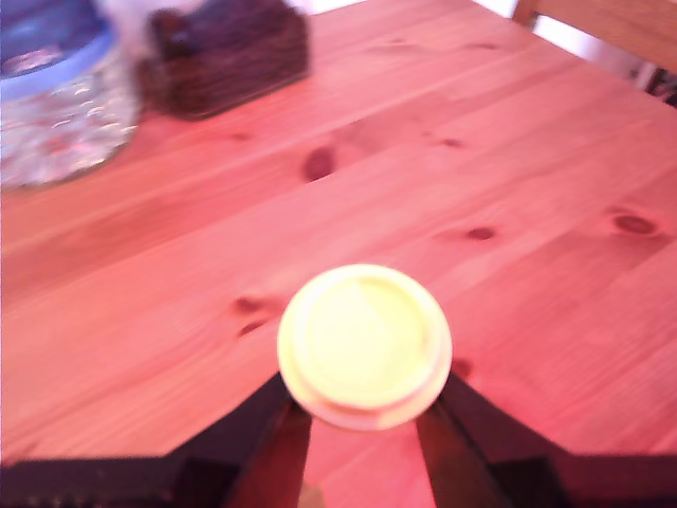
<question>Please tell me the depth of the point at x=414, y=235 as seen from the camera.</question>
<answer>about 32.6 cm</answer>
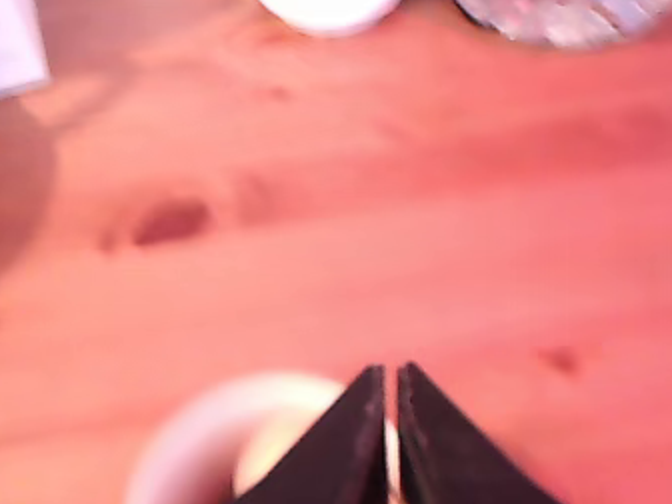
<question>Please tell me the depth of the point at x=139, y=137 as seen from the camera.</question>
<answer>about 46.6 cm</answer>
